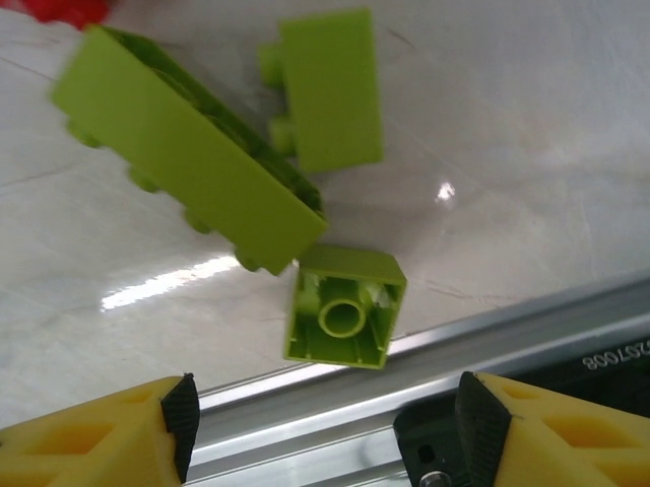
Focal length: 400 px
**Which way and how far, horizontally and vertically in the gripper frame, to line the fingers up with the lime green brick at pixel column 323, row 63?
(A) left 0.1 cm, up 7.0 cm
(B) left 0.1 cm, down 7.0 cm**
A

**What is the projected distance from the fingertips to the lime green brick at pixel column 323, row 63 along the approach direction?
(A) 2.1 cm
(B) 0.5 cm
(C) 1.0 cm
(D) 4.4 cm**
A

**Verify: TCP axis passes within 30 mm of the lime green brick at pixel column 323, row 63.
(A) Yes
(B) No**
B

